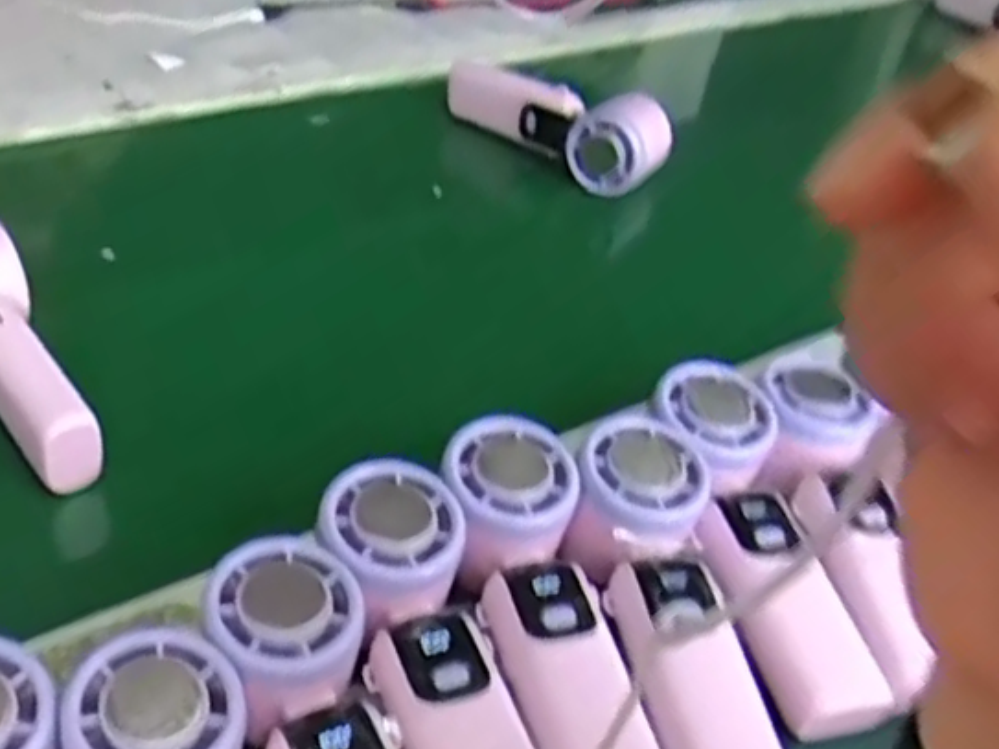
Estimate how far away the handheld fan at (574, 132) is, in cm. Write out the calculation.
Edge pixels: (446, 104), (672, 147)
Real size ≈ 16.3 cm
Size in the image = sqrt((672 - 446)^2 + (147 - 104)^2) = 230 px
Focal length ≈ 1080 px
Distance = focal length * real size / size in the image = 1080 * 16.3 / 230 = 76.5 cm
